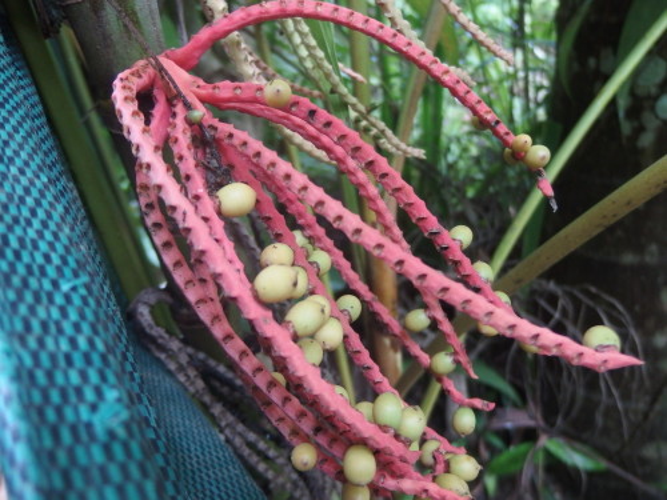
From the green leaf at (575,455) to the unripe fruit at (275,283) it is 33.8 cm.
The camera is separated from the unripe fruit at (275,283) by 26.7 cm.
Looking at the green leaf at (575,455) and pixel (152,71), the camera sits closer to pixel (152,71).
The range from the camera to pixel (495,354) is 62.5 cm.
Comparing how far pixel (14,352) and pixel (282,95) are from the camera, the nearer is pixel (14,352).
